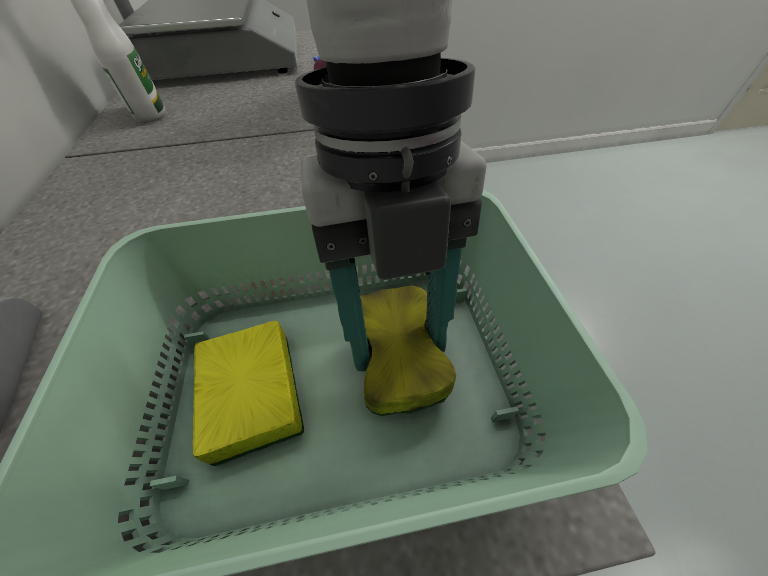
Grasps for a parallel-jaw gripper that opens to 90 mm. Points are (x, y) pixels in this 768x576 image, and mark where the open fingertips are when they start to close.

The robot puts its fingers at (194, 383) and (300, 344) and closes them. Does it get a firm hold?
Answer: Yes

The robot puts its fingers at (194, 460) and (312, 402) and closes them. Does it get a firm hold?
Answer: Yes

